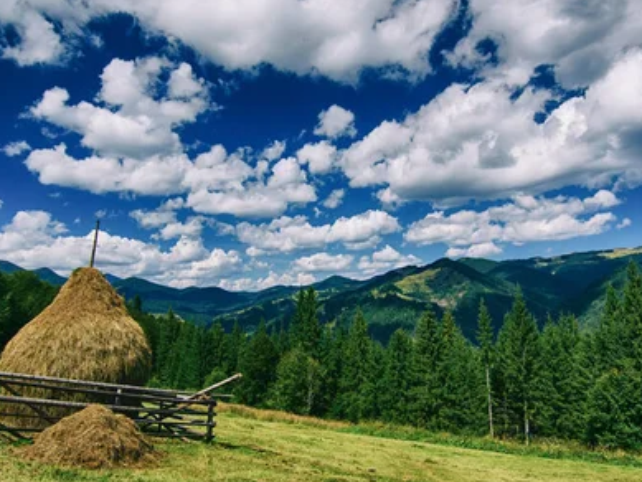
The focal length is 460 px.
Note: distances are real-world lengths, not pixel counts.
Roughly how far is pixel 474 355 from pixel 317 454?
58269 millimetres

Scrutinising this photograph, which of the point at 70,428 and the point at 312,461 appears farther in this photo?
the point at 312,461

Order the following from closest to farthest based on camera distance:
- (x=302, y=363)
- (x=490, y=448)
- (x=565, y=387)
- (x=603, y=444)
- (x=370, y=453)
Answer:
1. (x=370, y=453)
2. (x=490, y=448)
3. (x=603, y=444)
4. (x=565, y=387)
5. (x=302, y=363)

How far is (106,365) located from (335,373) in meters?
64.4

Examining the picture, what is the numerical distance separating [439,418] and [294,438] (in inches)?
1686

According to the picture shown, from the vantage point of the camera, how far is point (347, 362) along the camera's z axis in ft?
246

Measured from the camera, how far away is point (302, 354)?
242 ft

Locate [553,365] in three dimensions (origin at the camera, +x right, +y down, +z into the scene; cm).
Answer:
(3204, 1728, 6215)

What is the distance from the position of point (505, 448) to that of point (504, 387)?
128 ft

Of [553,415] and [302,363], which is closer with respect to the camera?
[553,415]

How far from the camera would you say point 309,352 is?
7504 centimetres

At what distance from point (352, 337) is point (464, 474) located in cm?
5841

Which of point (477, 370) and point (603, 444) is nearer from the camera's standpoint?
point (603, 444)

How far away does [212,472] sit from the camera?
1322 centimetres

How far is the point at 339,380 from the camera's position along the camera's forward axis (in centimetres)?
7650

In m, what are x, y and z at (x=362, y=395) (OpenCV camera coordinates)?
(6.51, 24.24, 71.11)

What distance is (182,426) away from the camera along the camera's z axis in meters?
18.4

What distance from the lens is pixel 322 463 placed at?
17.3 m

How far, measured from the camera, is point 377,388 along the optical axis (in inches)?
2791

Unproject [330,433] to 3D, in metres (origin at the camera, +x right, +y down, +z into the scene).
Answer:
(0.69, 12.80, 30.19)

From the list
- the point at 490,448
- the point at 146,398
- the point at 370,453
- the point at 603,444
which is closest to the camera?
the point at 146,398

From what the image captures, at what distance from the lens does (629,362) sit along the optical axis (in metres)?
52.5

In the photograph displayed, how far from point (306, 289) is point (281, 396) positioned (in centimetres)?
1744
